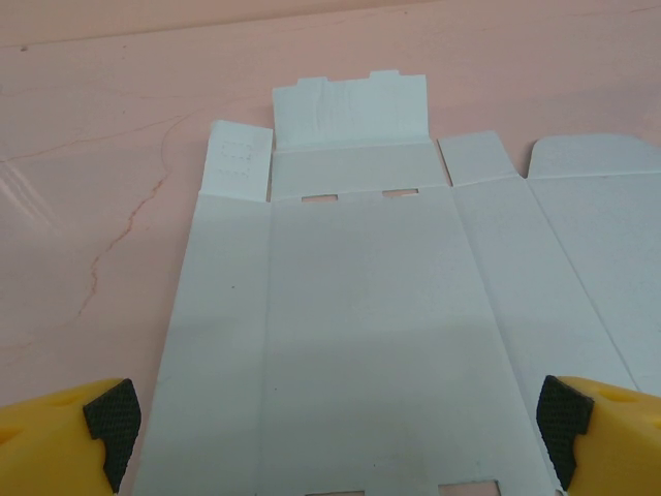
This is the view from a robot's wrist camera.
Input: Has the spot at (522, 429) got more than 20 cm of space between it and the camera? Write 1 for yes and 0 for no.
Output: 0
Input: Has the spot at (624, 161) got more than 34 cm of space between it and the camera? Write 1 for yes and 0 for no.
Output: 0
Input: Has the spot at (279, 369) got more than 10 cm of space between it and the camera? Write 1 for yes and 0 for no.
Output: 1
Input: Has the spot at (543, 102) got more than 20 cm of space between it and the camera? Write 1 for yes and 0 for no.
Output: 1
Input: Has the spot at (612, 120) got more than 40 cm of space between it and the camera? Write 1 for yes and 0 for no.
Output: 0
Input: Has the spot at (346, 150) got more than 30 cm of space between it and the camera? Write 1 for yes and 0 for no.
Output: 0
